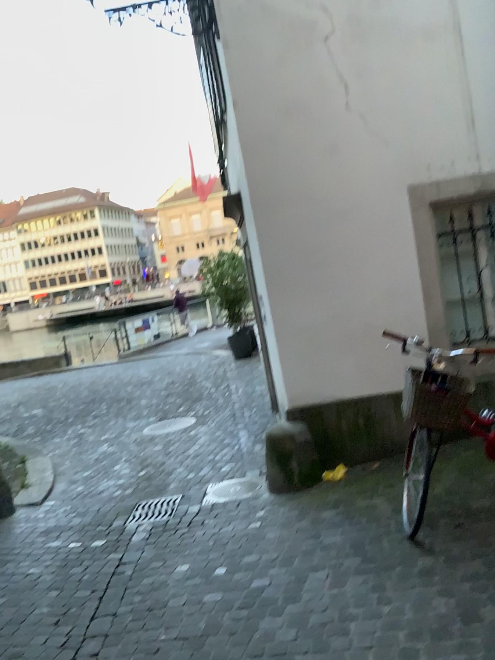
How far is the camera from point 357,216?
4.57 meters

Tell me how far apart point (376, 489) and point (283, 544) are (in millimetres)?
931

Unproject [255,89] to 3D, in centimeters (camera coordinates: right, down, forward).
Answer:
(6, -185, 450)

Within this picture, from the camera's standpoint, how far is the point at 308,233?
15.1 feet

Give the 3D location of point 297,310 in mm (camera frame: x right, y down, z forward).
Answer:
(395, -158, 4696)

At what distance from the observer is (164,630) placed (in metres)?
2.85

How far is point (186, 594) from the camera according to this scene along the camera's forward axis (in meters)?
3.16

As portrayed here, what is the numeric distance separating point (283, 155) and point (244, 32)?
3.19ft

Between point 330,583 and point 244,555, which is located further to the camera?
point 244,555

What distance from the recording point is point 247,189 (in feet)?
15.0

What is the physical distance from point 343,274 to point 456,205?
1.03 m

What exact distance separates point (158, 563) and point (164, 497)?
1357 millimetres

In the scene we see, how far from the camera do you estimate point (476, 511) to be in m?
3.35

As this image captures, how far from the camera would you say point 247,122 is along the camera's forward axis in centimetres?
453

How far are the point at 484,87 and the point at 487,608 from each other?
11.9 feet

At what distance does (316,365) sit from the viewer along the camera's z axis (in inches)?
187

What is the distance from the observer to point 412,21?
437 cm

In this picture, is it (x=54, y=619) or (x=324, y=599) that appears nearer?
(x=324, y=599)

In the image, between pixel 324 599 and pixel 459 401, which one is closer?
pixel 324 599

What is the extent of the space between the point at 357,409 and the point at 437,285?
1188 mm

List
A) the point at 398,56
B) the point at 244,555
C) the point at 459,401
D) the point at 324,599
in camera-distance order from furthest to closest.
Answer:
the point at 398,56, the point at 244,555, the point at 459,401, the point at 324,599

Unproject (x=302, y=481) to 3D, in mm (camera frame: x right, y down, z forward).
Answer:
(418, 1149, 4494)

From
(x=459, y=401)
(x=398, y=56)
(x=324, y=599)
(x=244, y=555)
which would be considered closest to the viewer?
(x=324, y=599)
